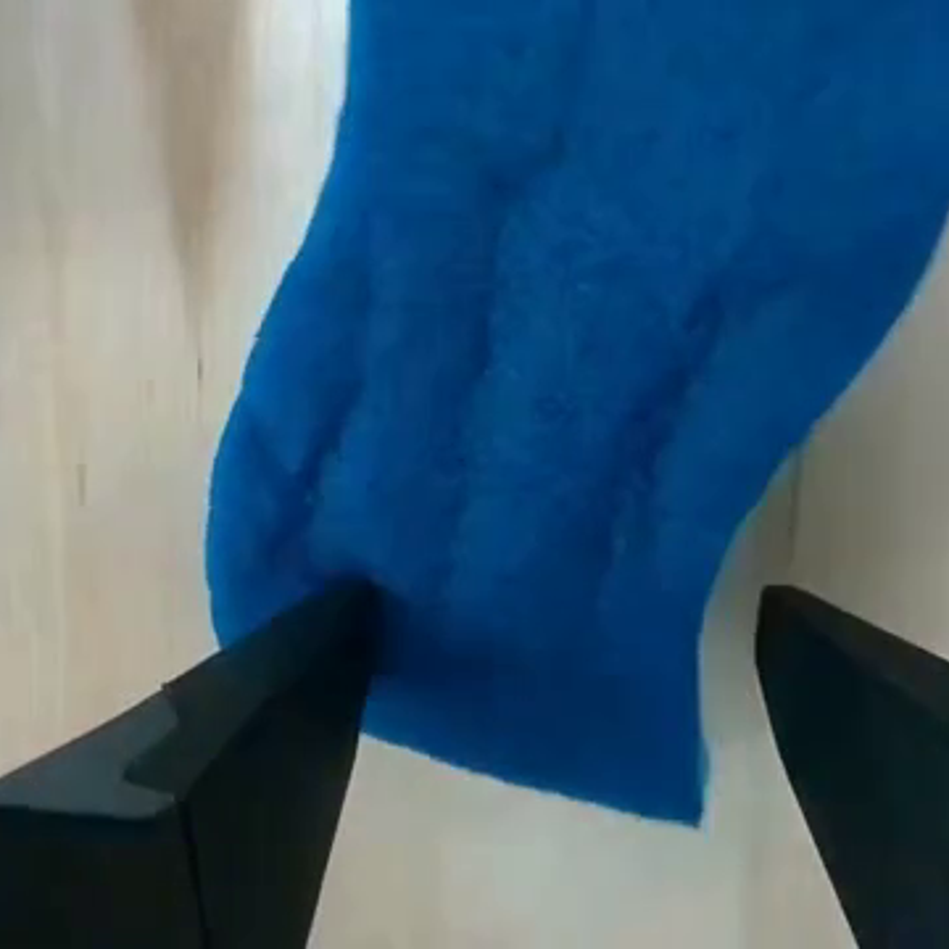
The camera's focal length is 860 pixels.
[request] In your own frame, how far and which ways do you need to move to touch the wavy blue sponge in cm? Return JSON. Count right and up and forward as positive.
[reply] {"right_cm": -0.2, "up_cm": 3.5, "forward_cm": -0.4}
